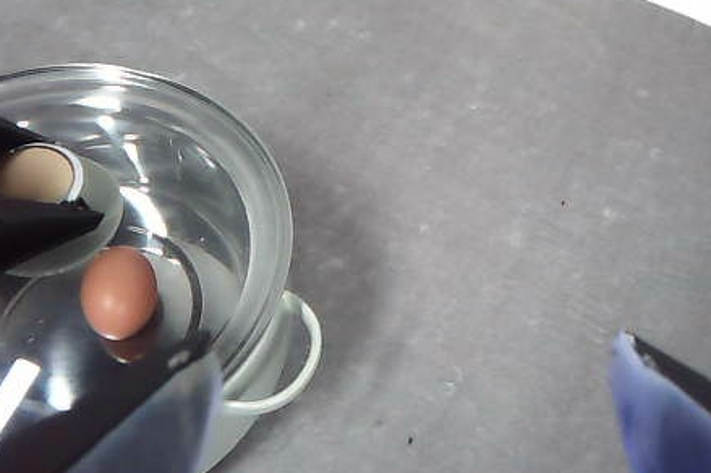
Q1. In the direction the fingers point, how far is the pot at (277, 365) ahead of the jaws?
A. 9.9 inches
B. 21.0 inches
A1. A

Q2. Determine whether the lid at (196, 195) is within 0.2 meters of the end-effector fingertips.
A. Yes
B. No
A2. B

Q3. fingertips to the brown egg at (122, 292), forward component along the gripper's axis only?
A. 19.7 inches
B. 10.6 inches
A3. B

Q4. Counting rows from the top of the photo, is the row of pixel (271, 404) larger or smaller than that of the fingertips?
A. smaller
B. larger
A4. B

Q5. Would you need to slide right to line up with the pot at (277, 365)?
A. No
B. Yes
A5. A

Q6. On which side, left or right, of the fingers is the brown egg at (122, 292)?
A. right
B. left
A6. B

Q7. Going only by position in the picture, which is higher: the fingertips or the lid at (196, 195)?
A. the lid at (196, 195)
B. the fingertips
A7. A

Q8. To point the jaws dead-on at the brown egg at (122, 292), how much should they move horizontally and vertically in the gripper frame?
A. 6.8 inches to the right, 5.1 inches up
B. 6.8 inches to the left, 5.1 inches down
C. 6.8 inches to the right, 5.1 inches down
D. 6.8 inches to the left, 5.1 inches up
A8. B

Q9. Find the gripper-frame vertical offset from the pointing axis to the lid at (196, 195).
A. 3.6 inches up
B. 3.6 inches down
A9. B

